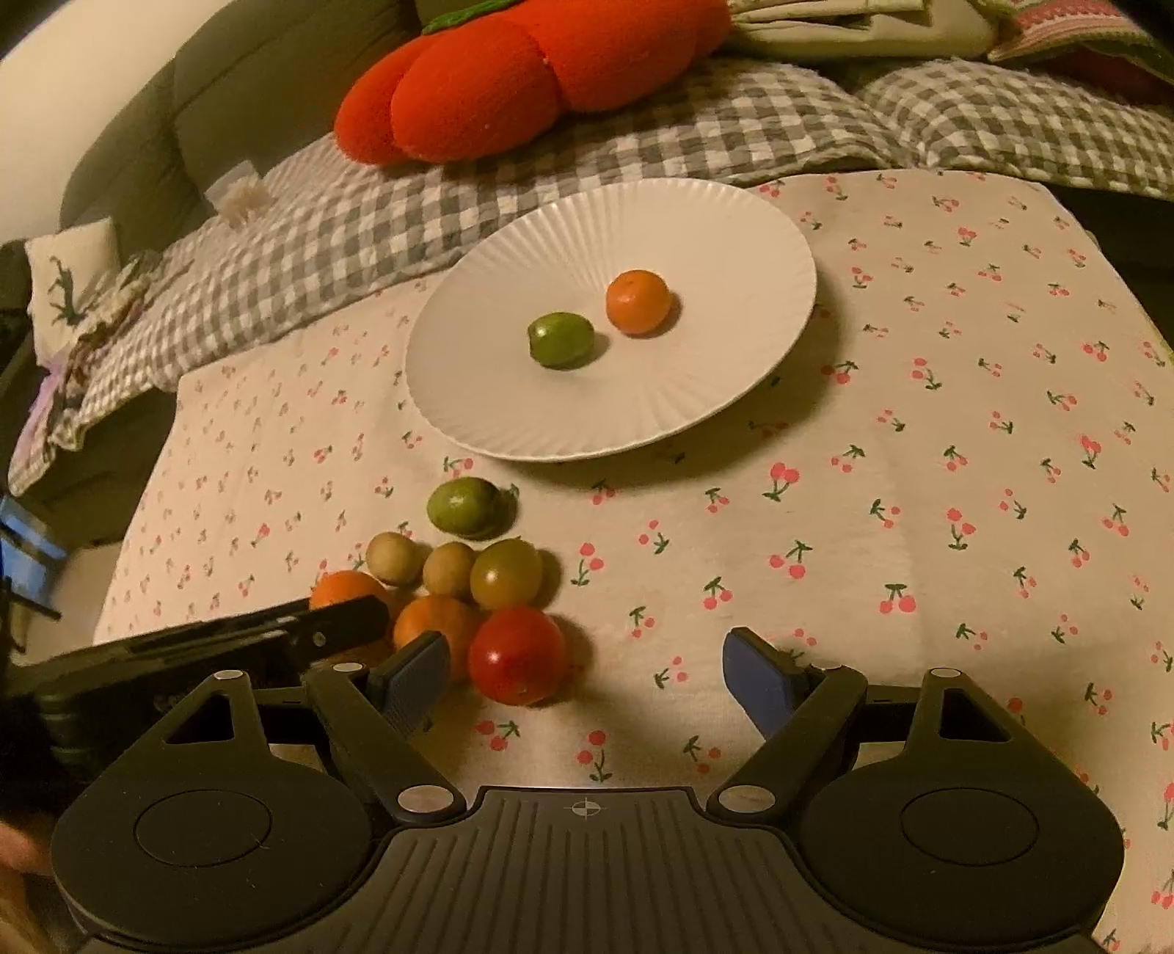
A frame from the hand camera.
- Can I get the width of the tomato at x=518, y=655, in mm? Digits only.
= 38
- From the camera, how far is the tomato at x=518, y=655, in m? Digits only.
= 0.187
